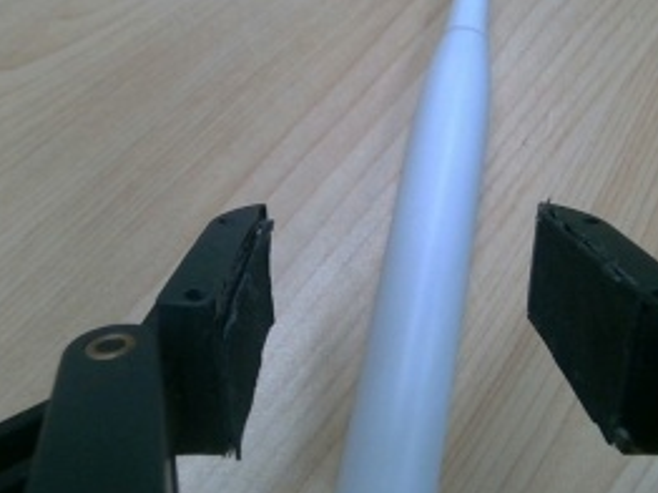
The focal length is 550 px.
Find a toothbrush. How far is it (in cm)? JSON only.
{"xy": [393, 446], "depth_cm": 13.9}
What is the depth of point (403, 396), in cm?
14.3
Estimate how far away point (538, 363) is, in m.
0.162
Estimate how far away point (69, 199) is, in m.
0.183
